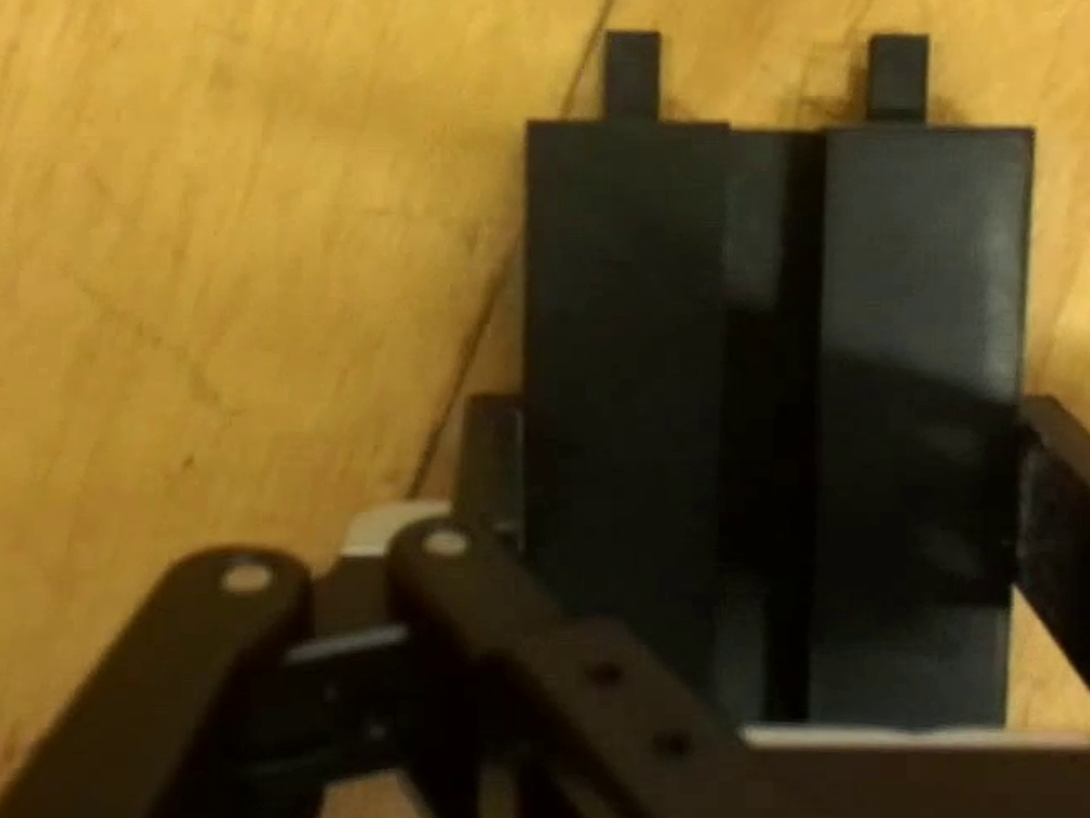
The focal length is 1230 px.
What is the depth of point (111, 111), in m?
0.17
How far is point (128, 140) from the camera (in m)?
0.17
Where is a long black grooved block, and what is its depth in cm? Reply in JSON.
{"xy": [929, 185], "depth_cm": 15.7}
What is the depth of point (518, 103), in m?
0.17
